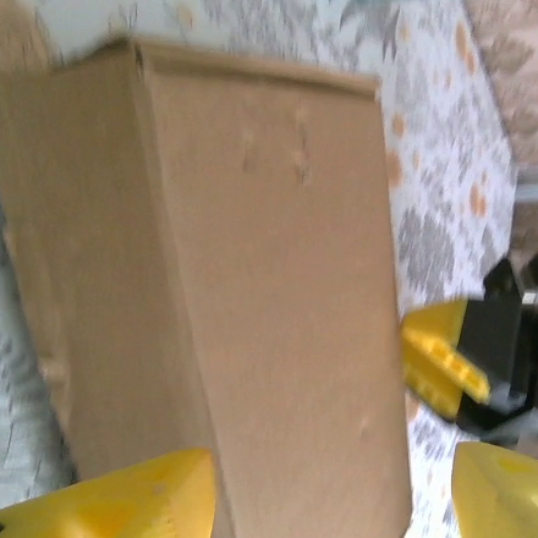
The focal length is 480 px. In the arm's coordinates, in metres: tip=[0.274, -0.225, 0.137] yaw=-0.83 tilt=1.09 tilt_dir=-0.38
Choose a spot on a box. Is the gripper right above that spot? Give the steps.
Box: pixel (195, 202)
Going straight down, the gripper lands at: (13, 393)
Error right in the picture ≈ 0.026 m
Error up in the picture ≈ 0.061 m
Picture right, in the arm's axes = (cos(yaw), sin(yaw)) = (cos(-0.83), sin(-0.83)) = (0.675, -0.738)
Picture up, in the arm's axes = (-sin(yaw), cos(yaw)) = (0.738, 0.675)
Move = error right × picture right + error up × picture up = 0.026 × (0.675, -0.738) + 0.061 × (0.738, 0.675) = (0.063, 0.022) m
Target = tip + move = (0.274, -0.225) + (0.063, 0.022) = (0.337, -0.203) m
Length of the move = √(0.063² + 0.022²) = 0.067 m
Lined up (within 0.02 m)? 0.067 ≥ 0.02, so no
